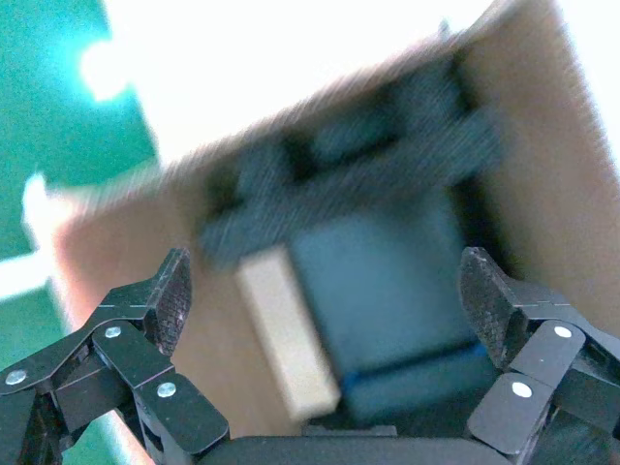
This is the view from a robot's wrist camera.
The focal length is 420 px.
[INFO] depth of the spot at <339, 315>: 458 millimeters
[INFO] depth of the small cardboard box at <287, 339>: 459 millimeters
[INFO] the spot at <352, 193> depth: 330 millimeters
